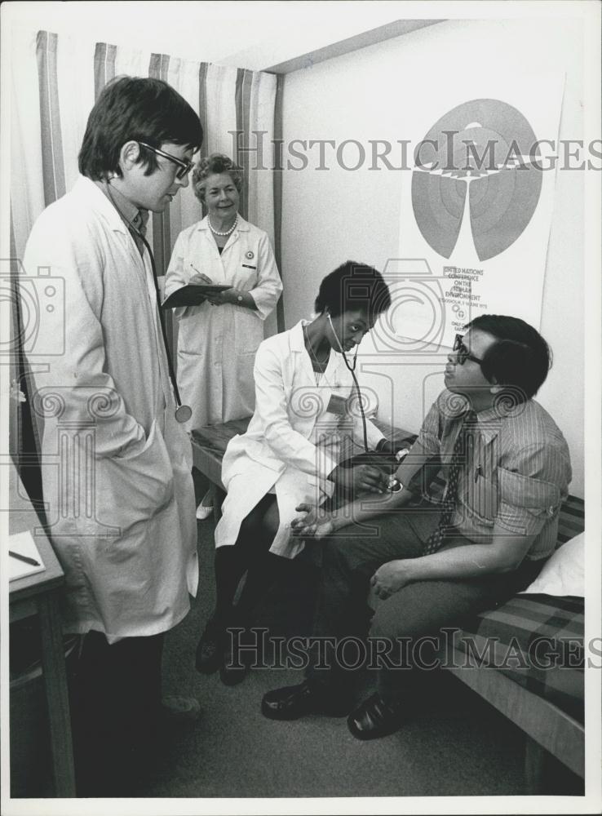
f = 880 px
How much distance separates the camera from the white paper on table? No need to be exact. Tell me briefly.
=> The depth is 1.9 m.
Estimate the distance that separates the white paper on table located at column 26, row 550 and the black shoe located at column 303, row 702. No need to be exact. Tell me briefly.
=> Around 0.7 m, point to point.
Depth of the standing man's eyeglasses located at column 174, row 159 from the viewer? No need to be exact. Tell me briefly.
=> 2.0 m, roughly.
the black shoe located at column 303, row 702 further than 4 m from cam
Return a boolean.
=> false
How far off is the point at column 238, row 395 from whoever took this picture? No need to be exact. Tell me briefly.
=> Approximately 2.2 m.
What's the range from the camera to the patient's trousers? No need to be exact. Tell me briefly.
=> About 2.1 m.
